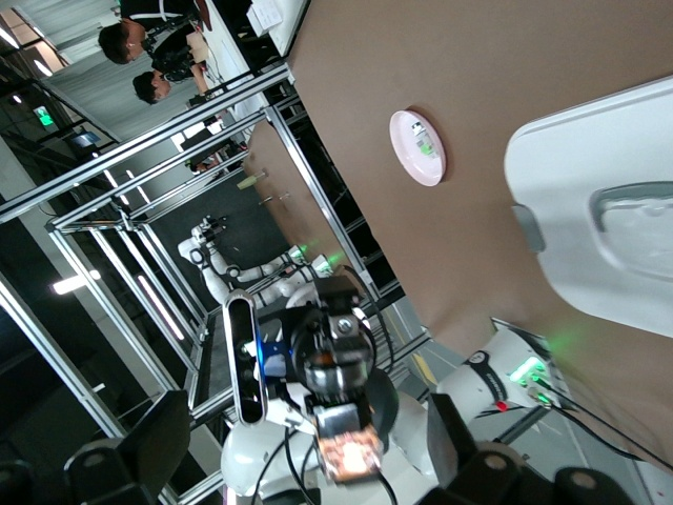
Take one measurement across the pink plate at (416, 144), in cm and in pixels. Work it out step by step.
True size ≈ 18.3 cm
Edge pixels: (400, 110), (436, 183)
Size in pixels = √((436 − 400)² + (183 − 110)²) = 81 px
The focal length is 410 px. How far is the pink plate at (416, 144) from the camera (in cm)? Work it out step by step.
Depth = focal length × true size / size in pixels = 410 × 18.3 / 81 = 92.6 cm
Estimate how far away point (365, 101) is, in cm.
105.0
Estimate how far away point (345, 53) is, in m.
1.002
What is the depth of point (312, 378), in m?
0.307
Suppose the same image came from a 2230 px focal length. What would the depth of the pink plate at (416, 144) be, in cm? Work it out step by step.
Depth = focal length × true size / size in pixels = 2230 × 18.3 / 81 = 503.8 cm
